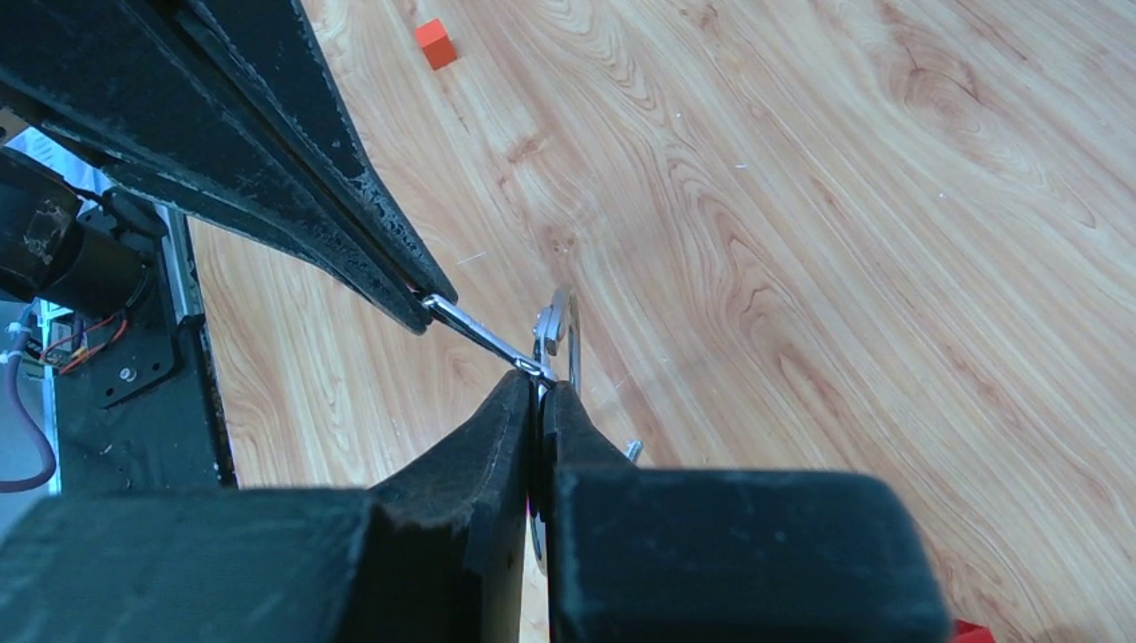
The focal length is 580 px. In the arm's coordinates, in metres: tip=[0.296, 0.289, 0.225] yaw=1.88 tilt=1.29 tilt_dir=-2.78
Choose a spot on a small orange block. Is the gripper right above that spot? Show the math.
Small orange block: at (432, 34)
Going straight down, the gripper lands at: (618, 488)
Gap right in the image ≈ -0.140 m
Gap up in the image ≈ 0.366 m
Image right, in the arm's axes = (cos(yaw), sin(yaw)) = (cos(1.88), sin(1.88)) = (-0.304, 0.953)
Image up, in the arm's axes = (-sin(yaw), cos(yaw)) = (-0.953, -0.304)
Move = gap right · image right + gap up · image up = -0.140 · (-0.304, 0.953) + 0.366 · (-0.953, -0.304) = (-0.306, -0.245) m
New position = tip + move = (0.296, 0.289) + (-0.306, -0.245) = (-0.010, 0.044) m
Distance to move = √((-0.306)² + (-0.245)²) = 0.392 m
Lined up (within 0.02 m)? 0.392 ≥ 0.02, so no
